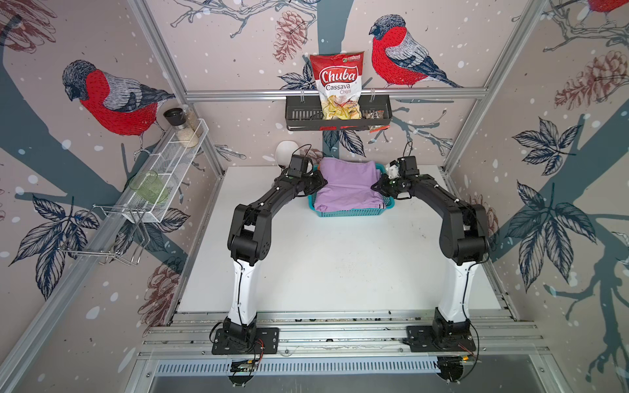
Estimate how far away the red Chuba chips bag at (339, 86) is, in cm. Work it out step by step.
True size ~ 15.8 cm
Opposite edges: (317, 88), (361, 85)
Size in pixels = sqrt((361 - 317)**2 + (88 - 85)**2) = 44 px
Focal length ~ 240 px
Depth = focal length * true size / size in pixels = 240 * 15.8 / 44 = 86.2 cm
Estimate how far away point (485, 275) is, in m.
0.889
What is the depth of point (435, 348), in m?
0.728
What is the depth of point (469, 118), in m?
1.037
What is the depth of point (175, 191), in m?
0.737
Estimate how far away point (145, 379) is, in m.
0.695
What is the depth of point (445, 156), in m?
1.235
